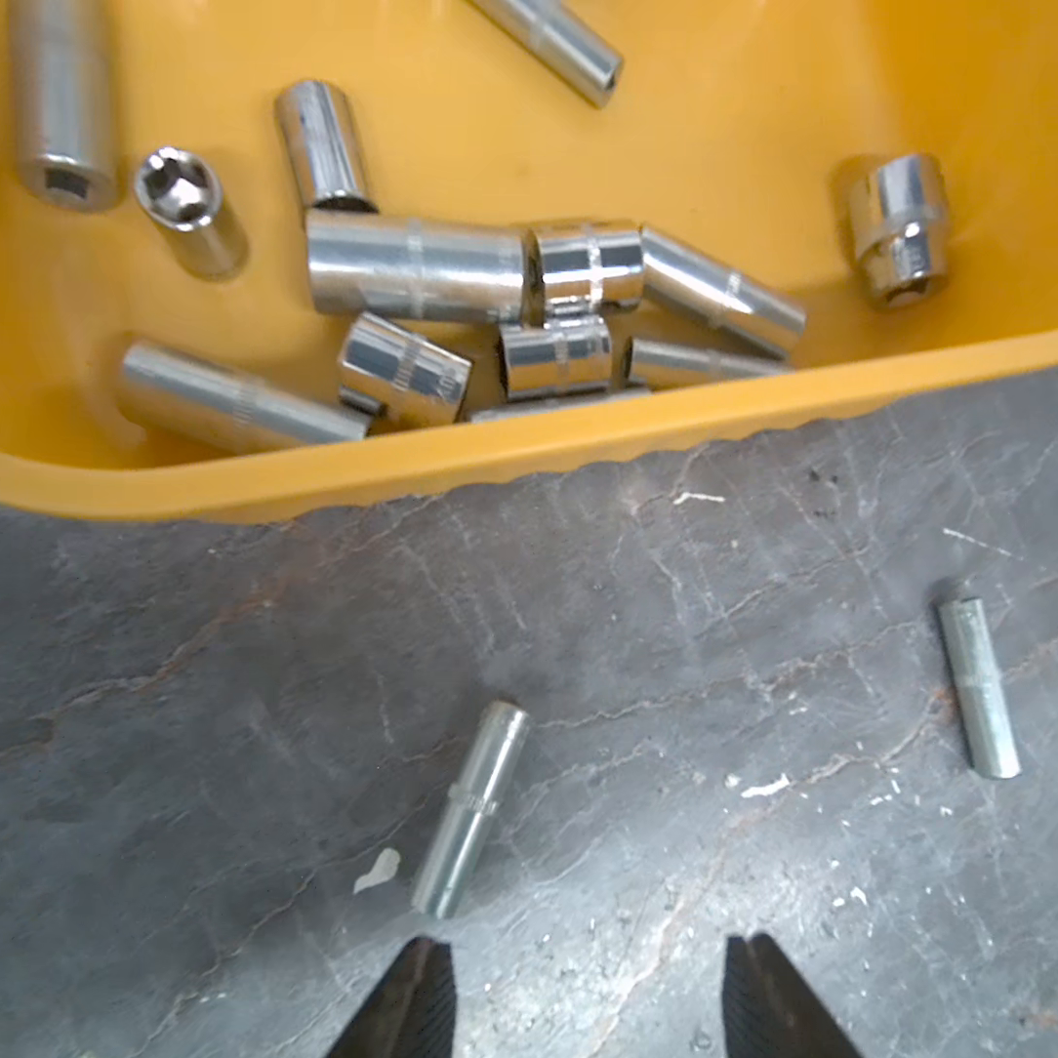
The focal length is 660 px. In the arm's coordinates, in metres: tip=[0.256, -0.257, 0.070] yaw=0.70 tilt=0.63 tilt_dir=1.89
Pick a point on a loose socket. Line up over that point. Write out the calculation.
Loose socket: at (470, 808)
Spot straight below the gripper: (517, 848)
Offset right in the image ≈ -0.011 m
Offset up in the image ≈ 0.009 m
Image right, in the arm's axes = (cos(yaw), sin(yaw)) = (cos(0.70), sin(0.70)) = (0.765, 0.644)
Image up, in the arm's axes = (-sin(yaw), cos(yaw)) = (-0.644, 0.765)
Move = offset right * image right + offset up * image up = -0.011 * (0.765, 0.644) + 0.009 * (-0.644, 0.765) = (-0.014, 0.000) m
New position = tip + move = (0.256, -0.257) + (-0.014, 0.000) = (0.242, -0.257) m
Distance to move = sqrt((-0.014)^2 + 0.000^2) = 0.014 m
Lined up before the move (within 0.02 m)? 0.014 < 0.02, so yes
